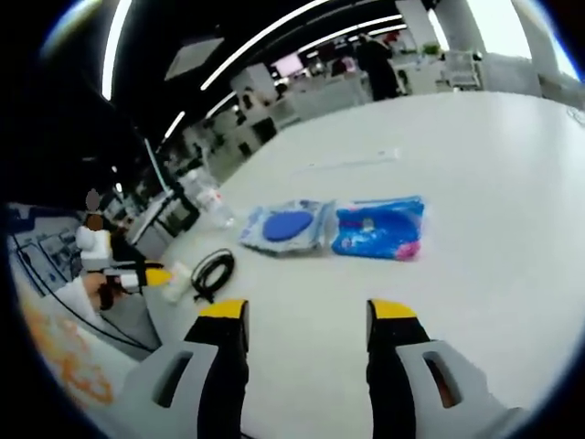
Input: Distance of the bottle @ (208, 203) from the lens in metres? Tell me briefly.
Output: 0.445 m or so.
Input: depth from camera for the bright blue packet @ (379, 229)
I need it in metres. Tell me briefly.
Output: The bright blue packet @ (379, 229) sits about 0.257 m away.
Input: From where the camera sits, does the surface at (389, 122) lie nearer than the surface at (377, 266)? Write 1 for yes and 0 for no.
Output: 0
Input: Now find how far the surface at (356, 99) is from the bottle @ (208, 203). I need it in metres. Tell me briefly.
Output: 0.930 m
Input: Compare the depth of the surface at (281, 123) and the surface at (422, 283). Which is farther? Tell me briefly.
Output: I'd go with the surface at (281, 123).
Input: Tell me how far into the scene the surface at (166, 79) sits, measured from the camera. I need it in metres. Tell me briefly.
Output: It's roughly 2.039 m from the lens.
